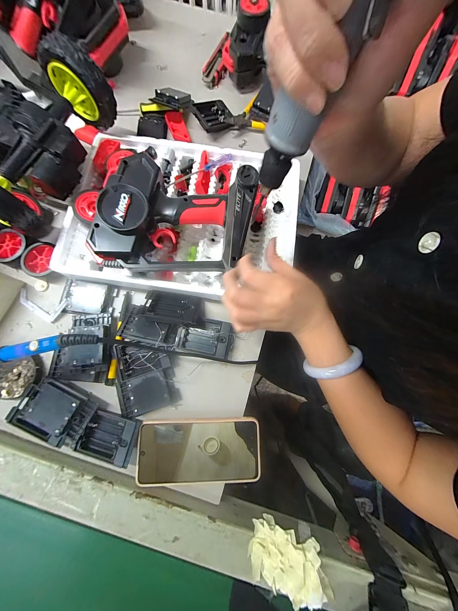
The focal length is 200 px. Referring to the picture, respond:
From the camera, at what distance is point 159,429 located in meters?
0.269

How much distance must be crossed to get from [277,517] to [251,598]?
0.249ft

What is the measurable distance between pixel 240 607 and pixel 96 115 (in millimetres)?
671

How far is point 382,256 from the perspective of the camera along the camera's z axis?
214mm

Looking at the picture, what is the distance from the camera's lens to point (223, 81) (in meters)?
0.420

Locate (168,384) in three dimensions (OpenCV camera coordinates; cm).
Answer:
(-8.6, 11.4, 28.6)

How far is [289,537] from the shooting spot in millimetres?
244

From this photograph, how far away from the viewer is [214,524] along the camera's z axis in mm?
246

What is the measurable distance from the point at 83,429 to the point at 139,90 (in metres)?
0.617

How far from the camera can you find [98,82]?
0.271 meters

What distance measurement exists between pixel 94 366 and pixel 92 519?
0.587ft

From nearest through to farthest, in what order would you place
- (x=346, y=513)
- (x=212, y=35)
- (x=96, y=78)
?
(x=96, y=78) → (x=346, y=513) → (x=212, y=35)

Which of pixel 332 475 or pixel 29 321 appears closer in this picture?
pixel 29 321

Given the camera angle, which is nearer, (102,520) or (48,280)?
(102,520)

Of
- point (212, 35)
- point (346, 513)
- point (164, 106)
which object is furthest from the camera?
point (212, 35)

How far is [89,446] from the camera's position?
267mm

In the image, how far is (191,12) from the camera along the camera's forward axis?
0.462 metres

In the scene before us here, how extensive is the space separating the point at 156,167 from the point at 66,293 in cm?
23.5

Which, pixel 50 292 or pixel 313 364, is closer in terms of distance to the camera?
pixel 313 364

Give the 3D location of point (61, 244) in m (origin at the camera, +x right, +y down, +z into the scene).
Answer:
(-0.249, -0.090, 0.298)

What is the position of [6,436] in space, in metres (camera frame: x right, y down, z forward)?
(-0.293, 0.173, 0.264)

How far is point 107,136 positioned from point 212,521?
58.4 centimetres

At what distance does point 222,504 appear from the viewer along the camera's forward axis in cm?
27.2
